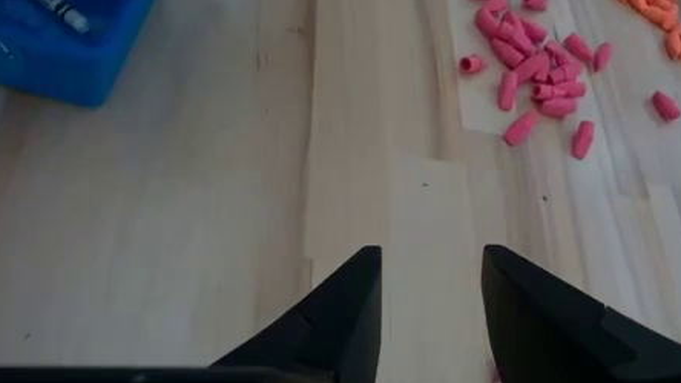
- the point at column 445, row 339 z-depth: 23.7 centimetres
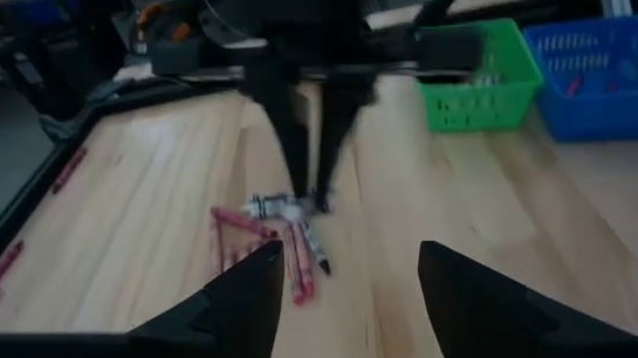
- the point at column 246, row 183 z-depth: 41.0 centimetres
